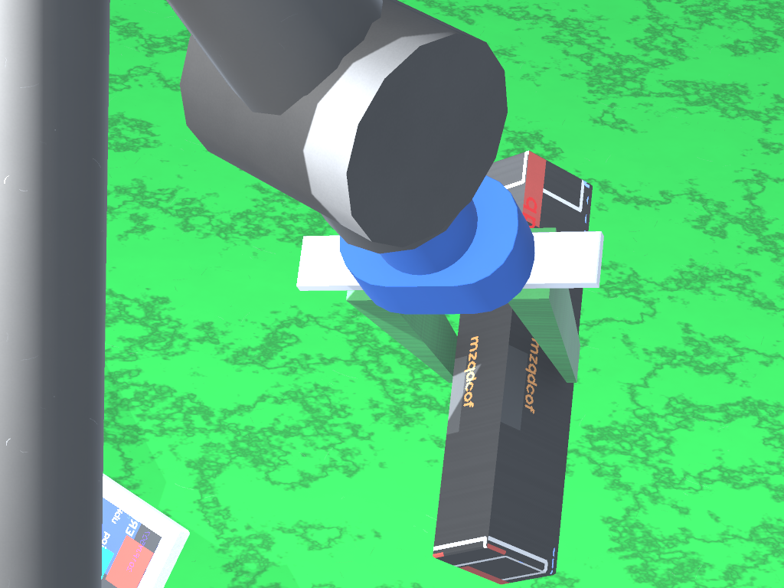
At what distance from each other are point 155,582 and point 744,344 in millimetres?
2049

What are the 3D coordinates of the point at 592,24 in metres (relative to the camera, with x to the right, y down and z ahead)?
(0.308, -0.416, 4.203)

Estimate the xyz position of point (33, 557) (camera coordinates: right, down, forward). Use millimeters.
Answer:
(-134, 99, 1023)

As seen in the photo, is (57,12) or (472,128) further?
(472,128)

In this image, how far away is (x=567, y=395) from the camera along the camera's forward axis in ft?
4.088

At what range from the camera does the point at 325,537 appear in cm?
293.4

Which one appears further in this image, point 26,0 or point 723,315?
point 723,315

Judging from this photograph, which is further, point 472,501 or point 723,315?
point 723,315

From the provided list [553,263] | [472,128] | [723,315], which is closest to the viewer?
[472,128]

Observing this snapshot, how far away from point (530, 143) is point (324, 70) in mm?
2857

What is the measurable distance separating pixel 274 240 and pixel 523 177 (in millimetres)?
2261

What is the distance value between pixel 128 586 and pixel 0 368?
0.445 metres

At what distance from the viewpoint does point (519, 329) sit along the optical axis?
123.3cm

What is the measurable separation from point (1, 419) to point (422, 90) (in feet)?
0.636

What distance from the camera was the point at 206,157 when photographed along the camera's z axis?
3702mm

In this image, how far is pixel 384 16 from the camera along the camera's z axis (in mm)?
988

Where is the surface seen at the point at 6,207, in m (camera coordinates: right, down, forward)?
(-0.134, -0.030, 0.947)

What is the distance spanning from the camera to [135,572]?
4.618 feet

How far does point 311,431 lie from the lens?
10.227 feet

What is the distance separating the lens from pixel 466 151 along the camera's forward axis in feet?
3.321

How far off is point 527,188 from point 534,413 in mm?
106

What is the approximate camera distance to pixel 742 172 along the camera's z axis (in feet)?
12.438

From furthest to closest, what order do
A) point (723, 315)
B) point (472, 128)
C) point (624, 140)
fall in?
point (624, 140), point (723, 315), point (472, 128)
